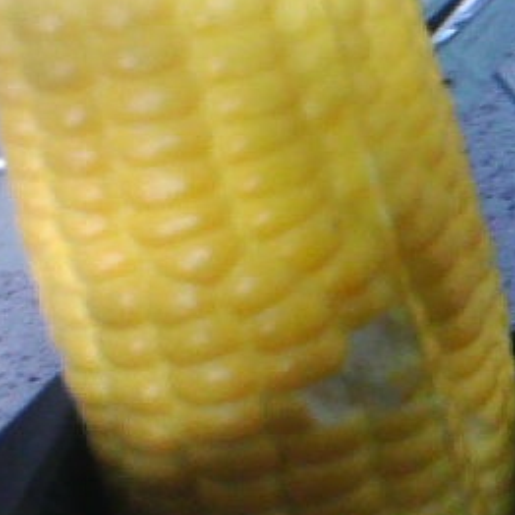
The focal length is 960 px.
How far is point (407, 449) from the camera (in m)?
0.09
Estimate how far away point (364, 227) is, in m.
0.08
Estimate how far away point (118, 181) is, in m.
0.08
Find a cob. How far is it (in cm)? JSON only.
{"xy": [256, 238], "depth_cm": 8.1}
